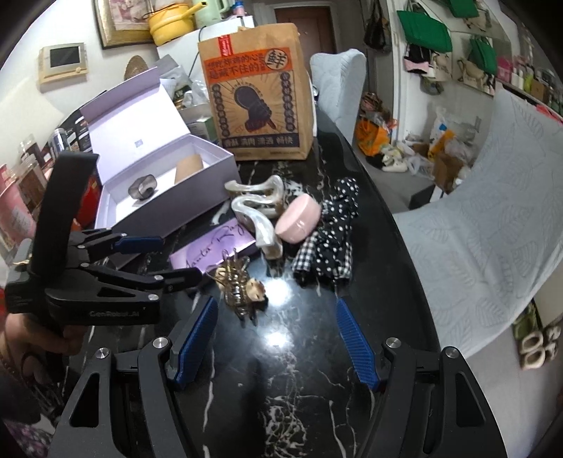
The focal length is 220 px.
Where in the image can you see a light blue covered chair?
(493,211)

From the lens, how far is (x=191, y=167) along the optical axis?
30.7 centimetres

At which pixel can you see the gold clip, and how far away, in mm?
(239, 285), 173 mm

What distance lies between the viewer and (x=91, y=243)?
144 mm

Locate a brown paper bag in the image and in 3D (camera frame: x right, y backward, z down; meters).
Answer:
[257,95], at (-0.030, -0.278, -0.221)

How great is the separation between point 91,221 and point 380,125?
199.4cm

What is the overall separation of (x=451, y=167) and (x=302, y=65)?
1.533 m

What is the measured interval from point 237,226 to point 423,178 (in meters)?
1.807

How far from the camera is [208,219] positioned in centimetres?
27.7

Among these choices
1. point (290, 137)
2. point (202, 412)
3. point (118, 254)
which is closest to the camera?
point (202, 412)

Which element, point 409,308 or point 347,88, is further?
point 347,88

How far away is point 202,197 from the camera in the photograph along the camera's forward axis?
274 millimetres

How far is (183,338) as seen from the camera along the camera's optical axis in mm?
78

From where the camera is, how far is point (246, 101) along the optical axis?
0.947ft

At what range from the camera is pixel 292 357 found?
0.486 ft

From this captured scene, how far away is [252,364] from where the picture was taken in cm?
14.8

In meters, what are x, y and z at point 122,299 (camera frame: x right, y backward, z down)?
(-0.093, -0.103, 0.035)

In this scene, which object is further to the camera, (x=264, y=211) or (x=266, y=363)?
(x=264, y=211)

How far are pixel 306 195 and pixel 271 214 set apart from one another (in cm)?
4.9

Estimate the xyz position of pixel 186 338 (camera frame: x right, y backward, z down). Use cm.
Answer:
(-3.8, -7.8, 4.1)
